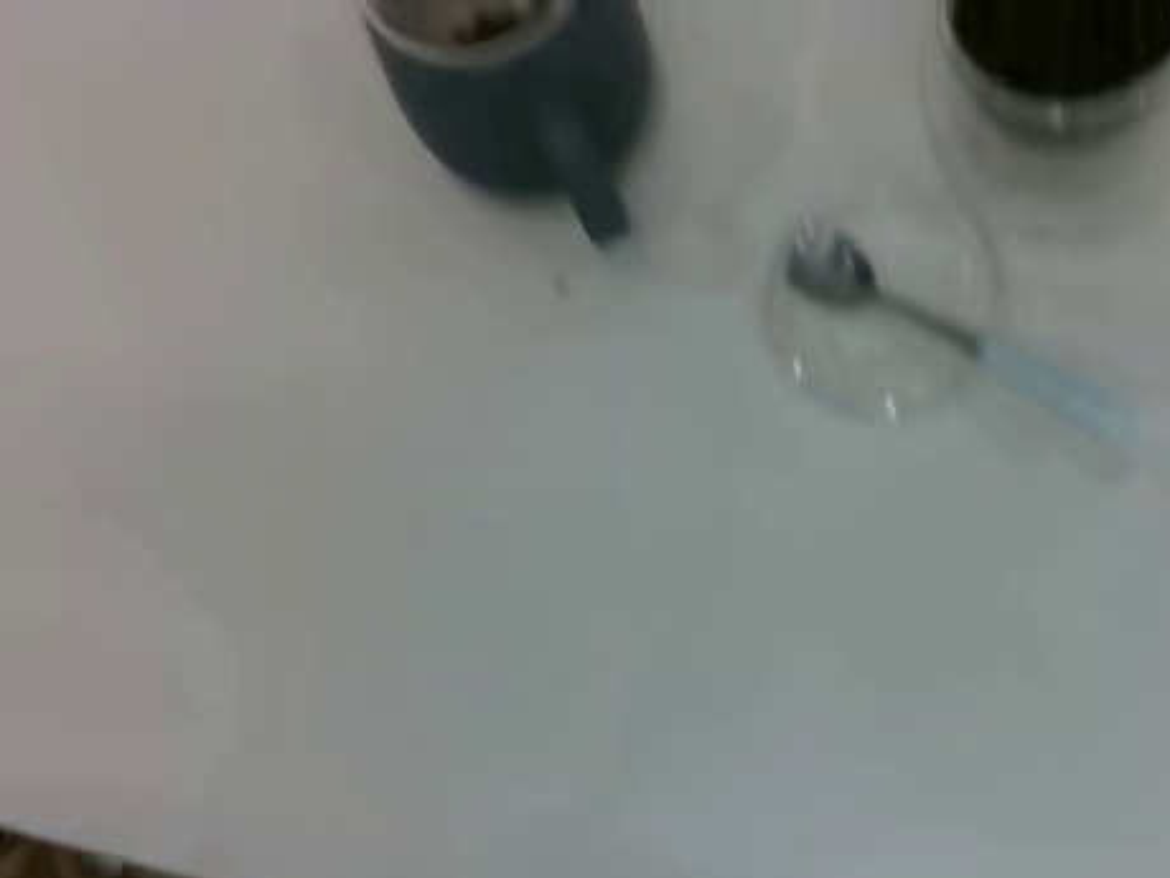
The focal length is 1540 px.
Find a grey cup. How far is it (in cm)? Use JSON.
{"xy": [522, 77], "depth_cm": 50.0}
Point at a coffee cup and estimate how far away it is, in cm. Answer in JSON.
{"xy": [1069, 62], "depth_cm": 50.1}
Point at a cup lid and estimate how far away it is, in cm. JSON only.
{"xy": [878, 316], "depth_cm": 56.1}
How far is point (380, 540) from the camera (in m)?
0.56
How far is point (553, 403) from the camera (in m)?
0.57
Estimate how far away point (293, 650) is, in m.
0.56
